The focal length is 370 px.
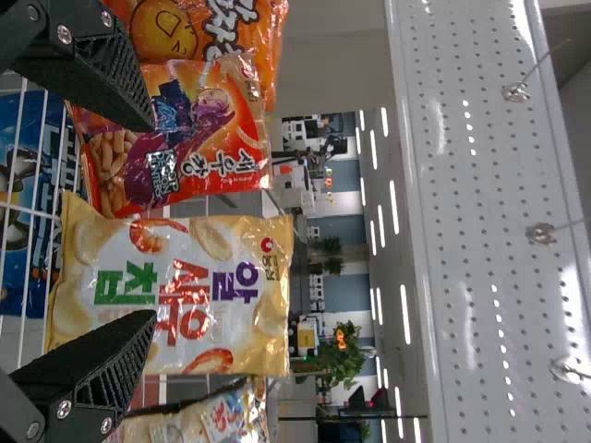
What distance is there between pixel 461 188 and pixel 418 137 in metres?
0.08

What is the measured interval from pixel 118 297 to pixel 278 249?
171 millimetres

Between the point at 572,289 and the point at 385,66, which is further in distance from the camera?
the point at 385,66

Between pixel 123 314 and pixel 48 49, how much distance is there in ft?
0.92

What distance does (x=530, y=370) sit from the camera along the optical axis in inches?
14.45

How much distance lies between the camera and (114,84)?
0.12m

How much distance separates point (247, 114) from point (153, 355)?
0.28m

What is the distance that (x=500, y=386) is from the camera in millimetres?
367

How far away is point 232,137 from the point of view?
41.9 centimetres

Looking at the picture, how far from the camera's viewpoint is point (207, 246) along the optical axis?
14.57 inches

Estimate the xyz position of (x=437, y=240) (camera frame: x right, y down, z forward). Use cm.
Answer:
(15.4, 2.4, 40.6)

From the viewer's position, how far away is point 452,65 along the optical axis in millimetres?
444

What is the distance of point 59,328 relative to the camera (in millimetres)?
308

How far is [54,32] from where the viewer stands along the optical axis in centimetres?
9.2

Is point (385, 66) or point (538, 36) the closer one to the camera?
point (538, 36)

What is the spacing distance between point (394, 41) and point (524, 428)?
0.46m

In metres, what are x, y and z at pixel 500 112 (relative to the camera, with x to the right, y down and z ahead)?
(0.236, -0.127, 0.425)

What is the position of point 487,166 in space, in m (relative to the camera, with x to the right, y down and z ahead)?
(0.215, -0.061, 0.414)

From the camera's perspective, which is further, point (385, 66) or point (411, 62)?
point (385, 66)

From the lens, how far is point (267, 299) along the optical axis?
1.295 feet

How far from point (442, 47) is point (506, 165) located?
169 mm
